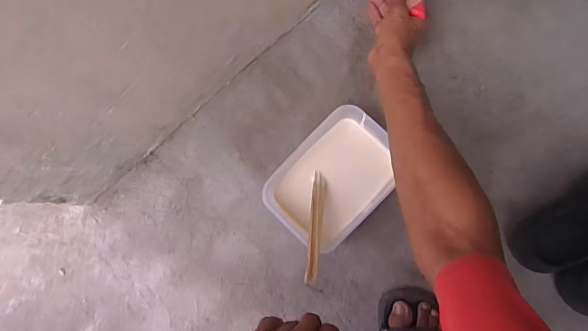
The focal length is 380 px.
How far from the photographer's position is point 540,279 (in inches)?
22.63

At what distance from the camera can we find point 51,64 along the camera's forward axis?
0.333 meters

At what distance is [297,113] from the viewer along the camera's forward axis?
0.631 m

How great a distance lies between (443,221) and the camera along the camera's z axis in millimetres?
354

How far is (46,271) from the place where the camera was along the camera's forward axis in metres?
0.665

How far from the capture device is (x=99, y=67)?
14.91 inches

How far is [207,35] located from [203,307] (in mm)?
437

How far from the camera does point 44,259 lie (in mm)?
666

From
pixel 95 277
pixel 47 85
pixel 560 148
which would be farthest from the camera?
pixel 95 277

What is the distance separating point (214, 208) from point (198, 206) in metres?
0.029

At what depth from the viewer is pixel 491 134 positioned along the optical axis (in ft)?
1.928

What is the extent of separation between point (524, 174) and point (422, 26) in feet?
0.943

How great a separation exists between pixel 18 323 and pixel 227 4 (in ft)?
2.173

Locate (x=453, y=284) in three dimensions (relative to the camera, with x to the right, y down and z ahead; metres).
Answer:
(0.128, 0.095, 0.301)

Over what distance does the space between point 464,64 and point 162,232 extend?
0.573 meters

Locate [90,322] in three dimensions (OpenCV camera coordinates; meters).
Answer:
(-0.355, 0.272, 0.656)

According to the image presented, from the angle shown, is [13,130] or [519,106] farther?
[519,106]

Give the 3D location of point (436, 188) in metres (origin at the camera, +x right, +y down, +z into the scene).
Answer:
(0.141, 0.022, 0.373)

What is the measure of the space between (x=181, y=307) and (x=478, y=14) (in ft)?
2.269

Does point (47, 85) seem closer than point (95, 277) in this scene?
Yes

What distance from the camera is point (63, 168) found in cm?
49.5

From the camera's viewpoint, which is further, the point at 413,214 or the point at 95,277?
the point at 95,277

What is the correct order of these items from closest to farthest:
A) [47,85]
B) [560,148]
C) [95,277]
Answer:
[47,85], [560,148], [95,277]
